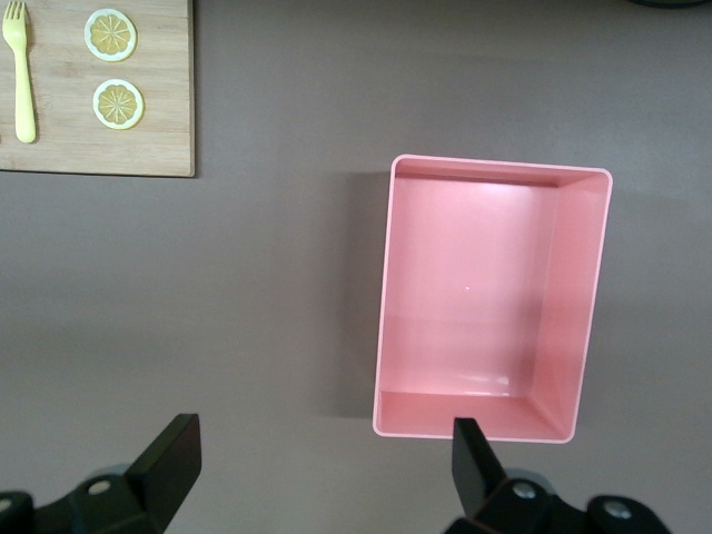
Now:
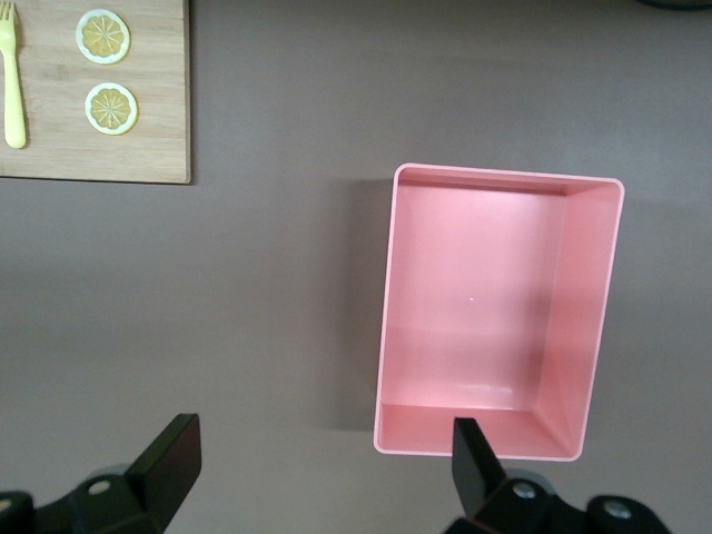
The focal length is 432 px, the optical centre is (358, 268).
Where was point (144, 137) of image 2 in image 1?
[149, 131]
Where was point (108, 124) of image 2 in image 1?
[115, 119]
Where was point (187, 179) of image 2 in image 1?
[191, 172]
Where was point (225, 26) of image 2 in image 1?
[228, 24]
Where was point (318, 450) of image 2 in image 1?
[319, 436]
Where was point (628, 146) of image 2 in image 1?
[617, 139]
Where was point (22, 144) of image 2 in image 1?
[32, 138]
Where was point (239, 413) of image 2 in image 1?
[242, 400]
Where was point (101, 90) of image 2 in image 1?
[109, 86]
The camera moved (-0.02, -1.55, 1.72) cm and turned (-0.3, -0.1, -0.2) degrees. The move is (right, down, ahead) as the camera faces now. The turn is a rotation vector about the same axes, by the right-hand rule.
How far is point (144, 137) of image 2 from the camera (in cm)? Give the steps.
Same point in image 1: (149, 131)
Lens distortion: small
Without the rotation = (149, 131) rotated by (0.3, 0.1, 0.2) degrees = (150, 128)
Disparity in y = 128 − 137 = -9 px, too small to triangulate
Depth by eye ≈ 51.2 cm
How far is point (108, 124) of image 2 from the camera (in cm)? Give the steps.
Same point in image 1: (115, 119)
Lens distortion: small
Without the rotation = (115, 119) rotated by (0.3, 0.1, 0.2) degrees = (116, 116)
Disparity in x = 116 − 108 = 8 px, too small to triangulate
Depth by eye ≈ 50.7 cm
